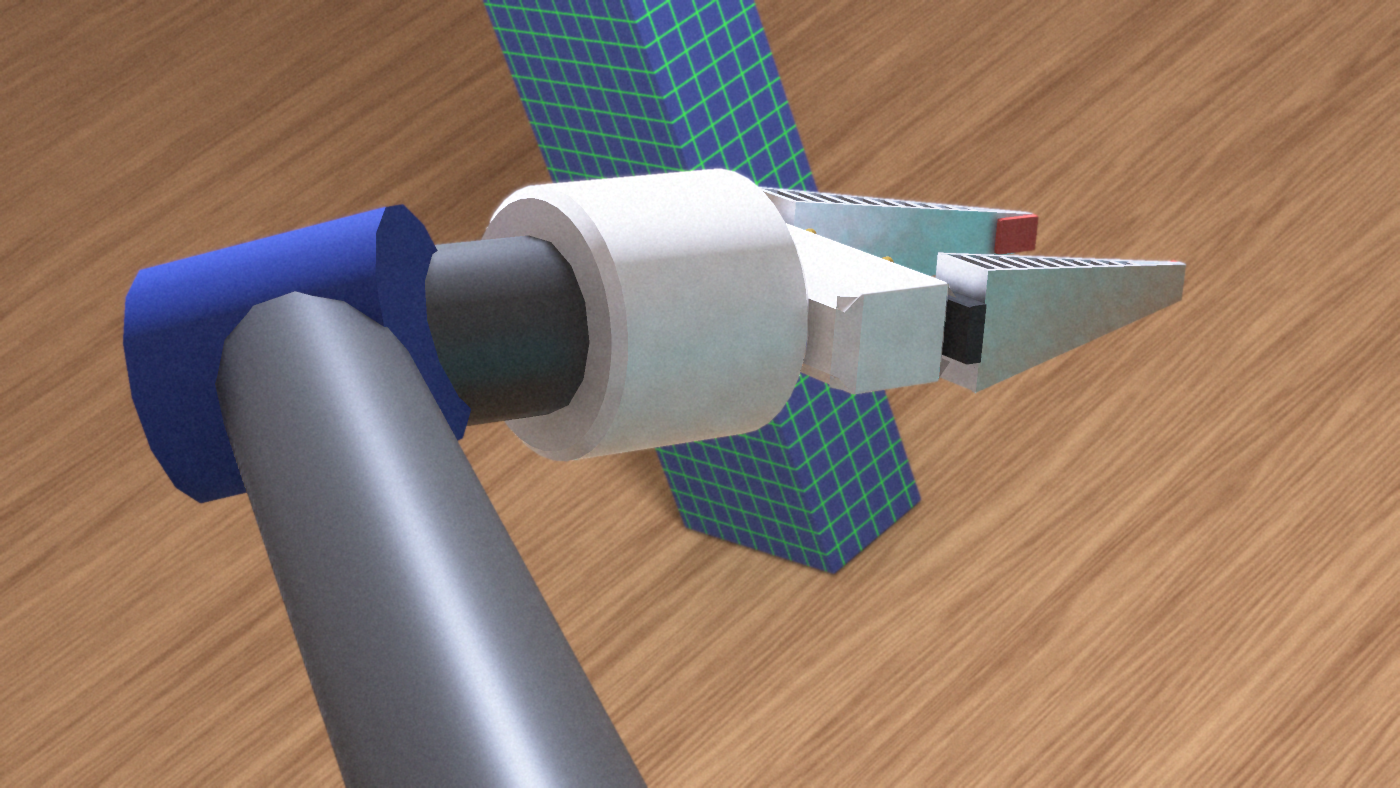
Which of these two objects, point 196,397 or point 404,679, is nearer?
point 404,679

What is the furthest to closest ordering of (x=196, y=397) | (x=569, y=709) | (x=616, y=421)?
1. (x=616, y=421)
2. (x=196, y=397)
3. (x=569, y=709)

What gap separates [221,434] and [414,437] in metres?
0.113

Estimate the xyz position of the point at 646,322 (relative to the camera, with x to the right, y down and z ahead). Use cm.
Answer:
(-1.3, -1.8, 73.6)

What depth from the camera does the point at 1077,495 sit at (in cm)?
232.0

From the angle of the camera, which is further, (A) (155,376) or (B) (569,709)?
(A) (155,376)

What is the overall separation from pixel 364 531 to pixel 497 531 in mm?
26

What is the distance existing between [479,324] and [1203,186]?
80.59 inches

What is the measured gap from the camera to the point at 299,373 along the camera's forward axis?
0.640 metres

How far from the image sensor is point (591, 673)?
2.323m

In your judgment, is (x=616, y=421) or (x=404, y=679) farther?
(x=616, y=421)

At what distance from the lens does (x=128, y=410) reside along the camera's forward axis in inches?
118.91

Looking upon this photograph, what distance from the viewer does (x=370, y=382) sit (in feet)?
2.063

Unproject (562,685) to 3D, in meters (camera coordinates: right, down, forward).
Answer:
(-0.023, 0.049, 0.490)

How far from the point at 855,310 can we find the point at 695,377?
0.153 feet

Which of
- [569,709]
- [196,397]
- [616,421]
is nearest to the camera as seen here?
[569,709]

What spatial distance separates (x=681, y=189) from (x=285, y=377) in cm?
15.9

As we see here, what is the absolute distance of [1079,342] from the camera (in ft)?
2.692

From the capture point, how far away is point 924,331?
0.776 meters

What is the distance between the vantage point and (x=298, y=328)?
666mm

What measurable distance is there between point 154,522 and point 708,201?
209.7 cm

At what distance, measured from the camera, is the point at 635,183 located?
764 millimetres

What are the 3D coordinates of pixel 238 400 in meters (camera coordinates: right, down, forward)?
(-0.104, 0.001, 0.660)
